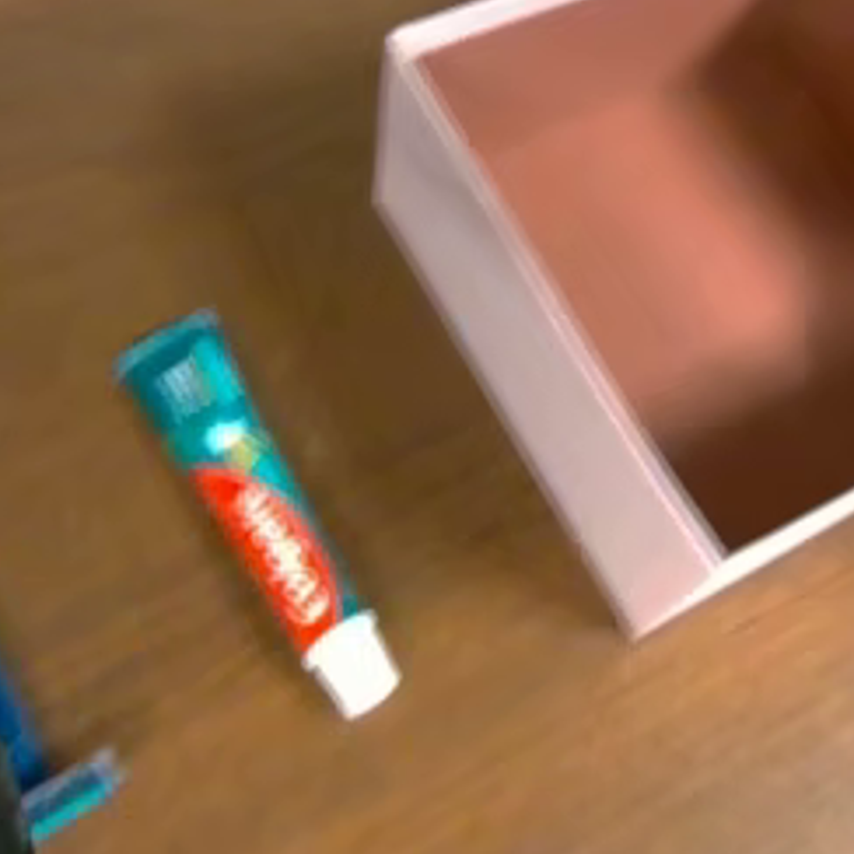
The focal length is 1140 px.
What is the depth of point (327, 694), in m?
0.357
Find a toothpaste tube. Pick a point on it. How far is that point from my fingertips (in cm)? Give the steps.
Where the fingertips would meet: pixel (575, 789), depth ≈ 9.5 cm
Toothpaste tube: pixel (180, 372), depth ≈ 37.5 cm
Ahead = object depth - fingertip depth = 37.5 - 9.5 = 28.0 cm
Right of the fingertips ≈ -13.3 cm
Down from the fingertips ≈ -3.9 cm
Straight-line distance = √(ahead² + right² + down²) = √(28.0² + (-13.3)² + (-3.9)²) = 31.2 cm
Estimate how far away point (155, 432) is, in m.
0.379
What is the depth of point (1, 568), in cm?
35.3
